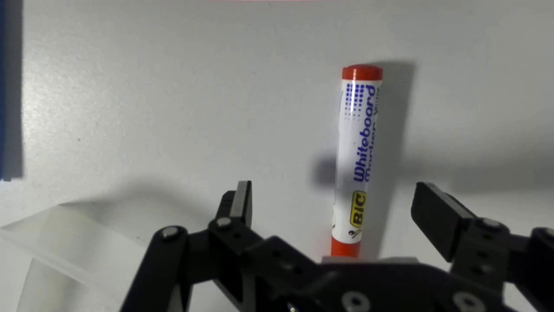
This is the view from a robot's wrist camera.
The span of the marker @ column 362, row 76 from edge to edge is 1.9 cm.
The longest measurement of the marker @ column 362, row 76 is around 11.1 cm.
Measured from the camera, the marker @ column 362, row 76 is 15.9 cm away.
